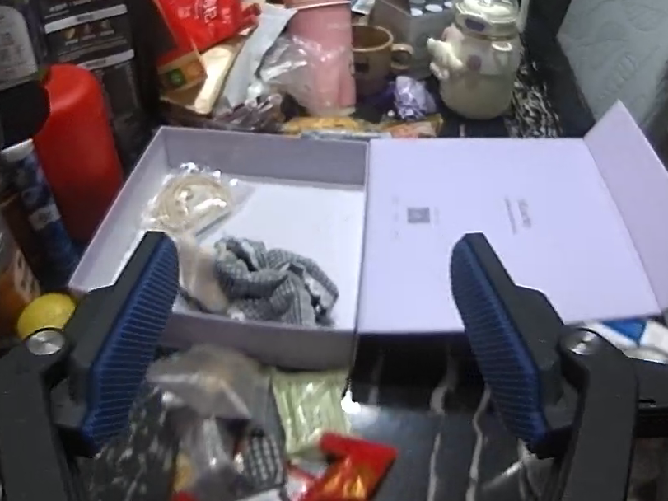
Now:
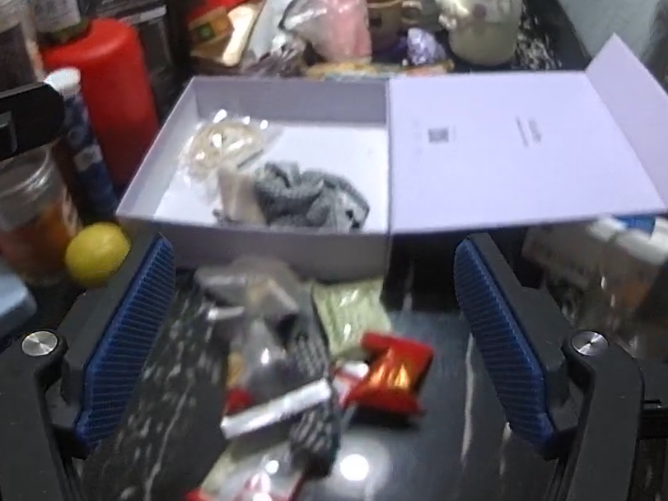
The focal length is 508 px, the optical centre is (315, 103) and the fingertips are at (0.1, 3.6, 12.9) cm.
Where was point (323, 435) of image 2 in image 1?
out of view
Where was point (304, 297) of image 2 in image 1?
[261, 393]
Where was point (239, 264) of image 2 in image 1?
[194, 354]
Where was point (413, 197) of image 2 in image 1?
[385, 289]
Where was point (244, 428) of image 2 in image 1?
out of view
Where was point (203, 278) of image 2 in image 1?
[154, 375]
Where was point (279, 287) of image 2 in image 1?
[232, 388]
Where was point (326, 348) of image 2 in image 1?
[282, 447]
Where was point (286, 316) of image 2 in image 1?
[238, 418]
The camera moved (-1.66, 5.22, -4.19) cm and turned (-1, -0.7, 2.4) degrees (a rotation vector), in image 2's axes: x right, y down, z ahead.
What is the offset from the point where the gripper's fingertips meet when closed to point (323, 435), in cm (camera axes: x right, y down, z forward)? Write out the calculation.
Match in image 1: out of view, so can't triangulate
Depth by eye ≈ 25.2 cm
Right of the camera ≈ 0.5 cm
Down from the camera ≈ 19.4 cm
Offset = (right, down, depth) − fingertips = (0.5, 19.4, 25.2) − (0.1, 3.6, 12.9) = (0.4, 15.8, 12.3) cm
Would closing now pinch that exact spot? no
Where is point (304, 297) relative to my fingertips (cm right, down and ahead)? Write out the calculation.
Match in image 1: (261, 393)
Lens distortion: too large to triangulate
Depth by eye ≈ 35.1 cm
Right of the camera ≈ -0.8 cm
Down from the camera ≈ 14.1 cm
Offset = (right, down, depth) − fingertips = (-0.8, 14.1, 35.1) − (0.1, 3.6, 12.9) = (-0.9, 10.5, 22.2) cm
Would closing now pinch that exact spot? no
